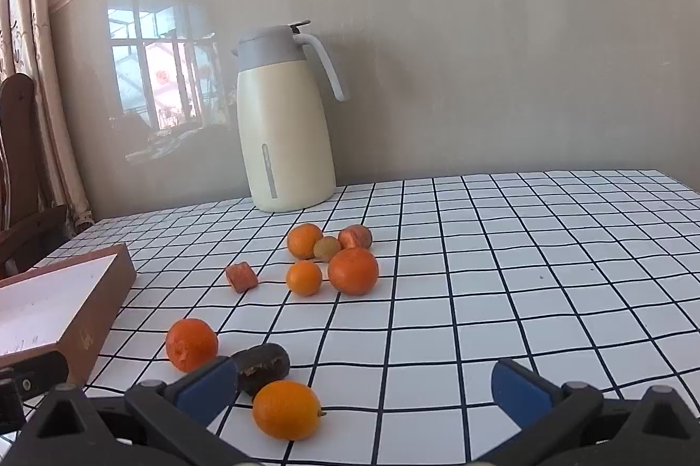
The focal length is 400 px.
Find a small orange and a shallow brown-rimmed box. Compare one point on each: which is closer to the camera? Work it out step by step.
Small orange: pixel (353, 270), depth ≈ 31.4 cm
Shallow brown-rimmed box: pixel (64, 306), depth ≈ 36.9 cm
Compare the depths: 31.4 < 36.9
Answer: small orange
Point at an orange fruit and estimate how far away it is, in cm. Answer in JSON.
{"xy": [191, 342], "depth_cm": 24.4}
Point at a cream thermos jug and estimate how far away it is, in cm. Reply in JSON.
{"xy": [285, 141], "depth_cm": 51.1}
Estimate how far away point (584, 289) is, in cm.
28.5
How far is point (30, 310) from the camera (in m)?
0.369
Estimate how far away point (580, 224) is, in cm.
39.6
